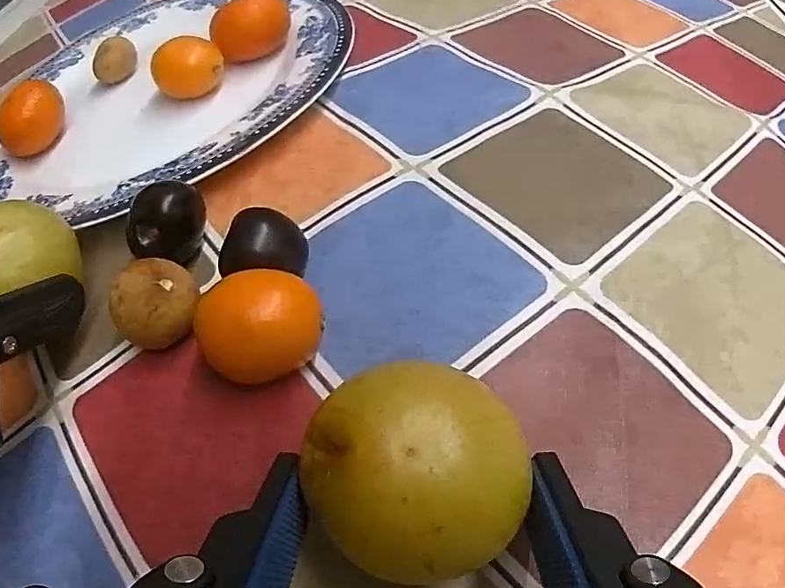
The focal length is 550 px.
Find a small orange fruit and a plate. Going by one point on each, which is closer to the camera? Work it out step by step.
Small orange fruit: at (258, 323), depth ≈ 13.3 cm
Plate: at (131, 136), depth ≈ 21.8 cm
Comparison: 13.3 < 21.8
Answer: small orange fruit
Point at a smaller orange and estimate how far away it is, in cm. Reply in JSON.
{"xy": [189, 64], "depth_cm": 21.1}
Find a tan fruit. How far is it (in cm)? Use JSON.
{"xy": [150, 296], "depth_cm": 14.2}
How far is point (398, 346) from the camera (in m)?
0.155
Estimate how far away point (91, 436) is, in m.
0.142
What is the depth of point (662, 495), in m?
0.128
